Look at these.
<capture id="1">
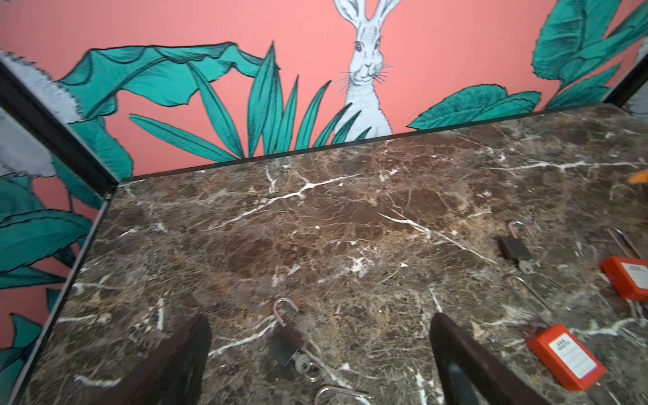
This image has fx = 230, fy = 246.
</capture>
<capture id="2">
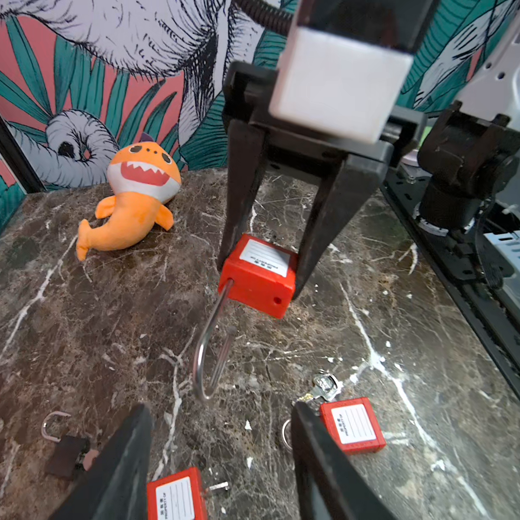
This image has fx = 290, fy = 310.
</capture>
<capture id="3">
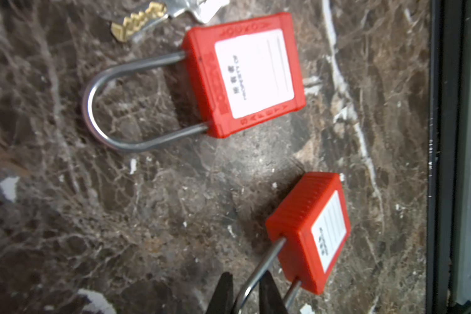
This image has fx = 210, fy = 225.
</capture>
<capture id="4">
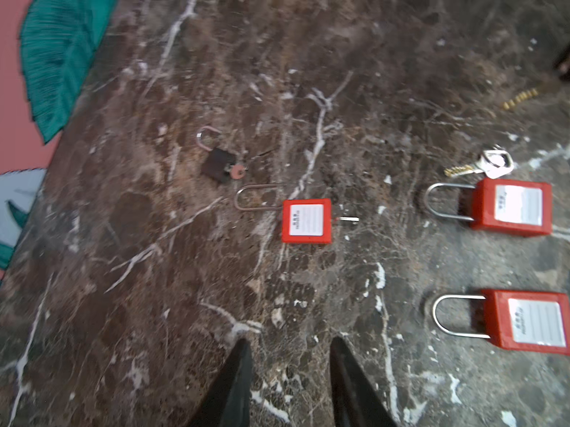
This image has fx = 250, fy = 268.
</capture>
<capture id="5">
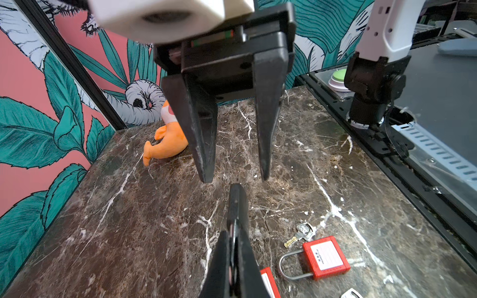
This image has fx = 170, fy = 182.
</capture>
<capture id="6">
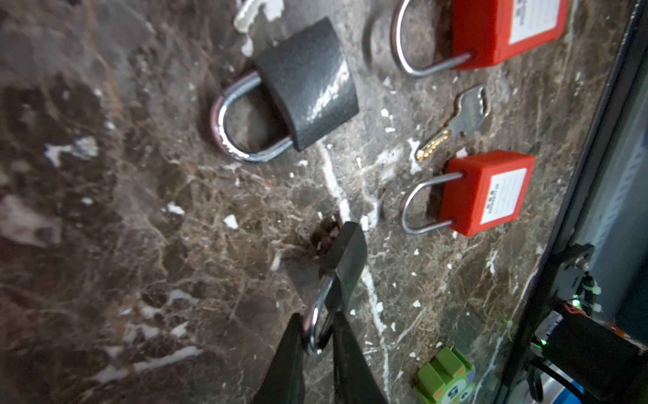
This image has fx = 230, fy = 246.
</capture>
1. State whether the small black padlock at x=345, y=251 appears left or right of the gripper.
right
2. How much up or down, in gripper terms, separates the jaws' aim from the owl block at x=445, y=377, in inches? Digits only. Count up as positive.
-5.1
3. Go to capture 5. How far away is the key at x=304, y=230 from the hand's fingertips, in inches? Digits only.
8.6
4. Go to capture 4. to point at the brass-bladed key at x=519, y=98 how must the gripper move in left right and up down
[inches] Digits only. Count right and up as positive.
(8.5, 2.9)
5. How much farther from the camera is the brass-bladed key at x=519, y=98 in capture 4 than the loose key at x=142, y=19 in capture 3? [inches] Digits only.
5.6
